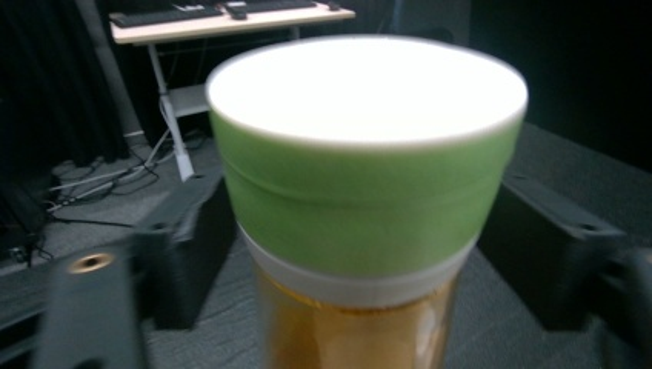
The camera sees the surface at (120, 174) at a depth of 1.67 meters.
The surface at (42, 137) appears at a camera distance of 1.63 meters.
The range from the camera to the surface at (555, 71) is 1.25 meters.
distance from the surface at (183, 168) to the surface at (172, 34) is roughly 0.66 meters
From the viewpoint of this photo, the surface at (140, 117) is 1.78 meters away.
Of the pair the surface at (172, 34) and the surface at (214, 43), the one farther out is the surface at (214, 43).
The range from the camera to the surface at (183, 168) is 1.67 meters.
